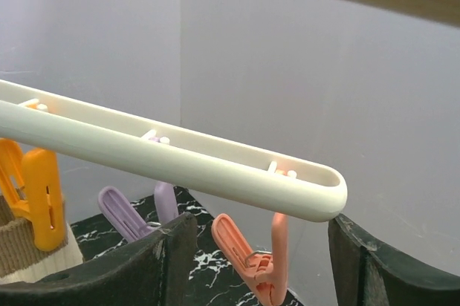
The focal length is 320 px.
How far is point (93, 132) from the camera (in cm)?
12.3
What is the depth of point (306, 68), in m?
0.477
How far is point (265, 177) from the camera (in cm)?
12.3
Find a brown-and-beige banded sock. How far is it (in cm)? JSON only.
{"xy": [20, 263], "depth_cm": 16.0}
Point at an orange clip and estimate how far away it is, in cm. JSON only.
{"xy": [24, 172], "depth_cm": 14.3}
